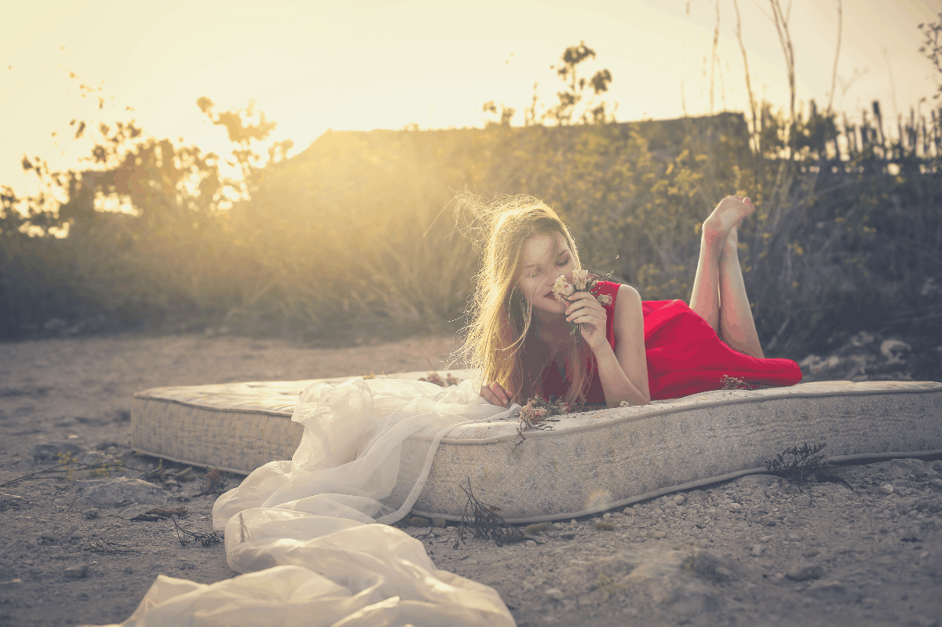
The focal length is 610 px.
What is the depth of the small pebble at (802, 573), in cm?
169.5
